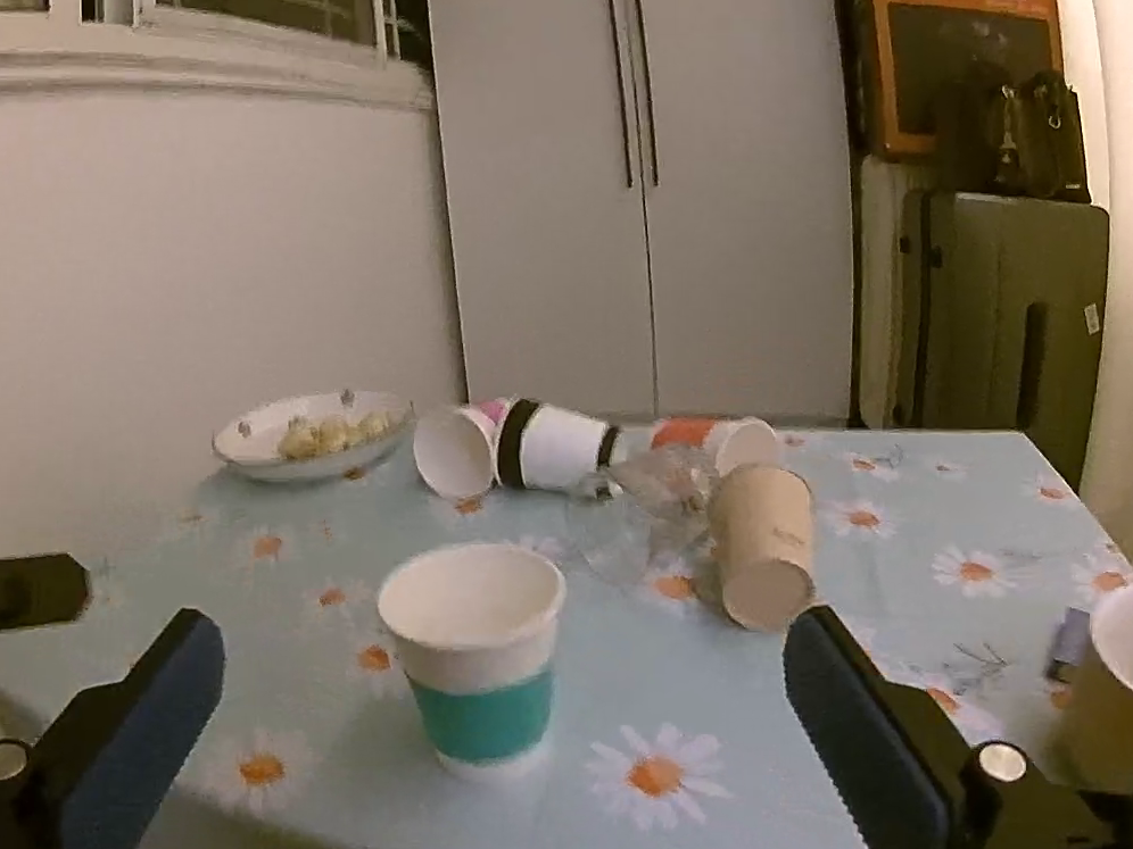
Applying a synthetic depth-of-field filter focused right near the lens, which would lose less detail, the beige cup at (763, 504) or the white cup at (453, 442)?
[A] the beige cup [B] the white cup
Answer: A
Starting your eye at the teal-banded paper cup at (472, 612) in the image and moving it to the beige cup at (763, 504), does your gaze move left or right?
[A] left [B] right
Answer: B
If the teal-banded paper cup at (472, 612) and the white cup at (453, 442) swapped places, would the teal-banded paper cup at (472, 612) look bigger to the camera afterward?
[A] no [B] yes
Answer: A
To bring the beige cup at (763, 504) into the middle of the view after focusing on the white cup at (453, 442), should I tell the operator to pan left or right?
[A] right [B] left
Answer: A
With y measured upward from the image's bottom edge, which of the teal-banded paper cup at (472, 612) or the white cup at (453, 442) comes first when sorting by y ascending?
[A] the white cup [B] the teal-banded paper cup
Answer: B
